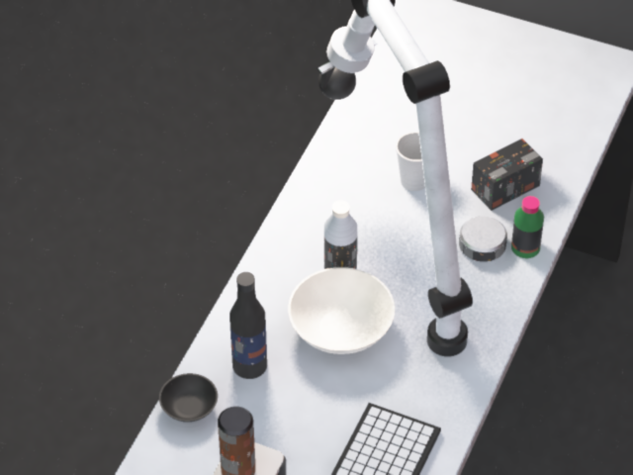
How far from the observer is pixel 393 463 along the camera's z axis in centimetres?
323.2

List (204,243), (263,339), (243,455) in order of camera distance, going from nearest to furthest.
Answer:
(243,455), (263,339), (204,243)

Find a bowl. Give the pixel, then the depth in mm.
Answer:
(341, 310), 3454 mm

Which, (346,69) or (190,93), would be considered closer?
(346,69)

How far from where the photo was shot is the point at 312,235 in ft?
11.719

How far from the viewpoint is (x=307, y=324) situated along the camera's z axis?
11.229 feet

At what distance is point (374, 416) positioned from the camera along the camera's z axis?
10.797ft

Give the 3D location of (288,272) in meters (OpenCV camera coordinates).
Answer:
(-0.050, 0.062, 3.515)

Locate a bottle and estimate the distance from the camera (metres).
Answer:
[527,229], 3.474 metres

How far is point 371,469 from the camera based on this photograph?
3.221 meters

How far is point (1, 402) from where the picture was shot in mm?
4103

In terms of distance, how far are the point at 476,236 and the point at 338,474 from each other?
0.553 meters

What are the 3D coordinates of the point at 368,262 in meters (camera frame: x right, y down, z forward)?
(0.092, 0.045, 3.529)

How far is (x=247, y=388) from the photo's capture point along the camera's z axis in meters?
3.349

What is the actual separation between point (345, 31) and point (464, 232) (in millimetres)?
439

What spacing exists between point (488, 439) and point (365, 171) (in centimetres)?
69.6

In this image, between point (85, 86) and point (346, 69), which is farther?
point (85, 86)

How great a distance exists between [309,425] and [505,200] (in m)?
0.607

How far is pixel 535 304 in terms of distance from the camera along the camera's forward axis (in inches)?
137.08
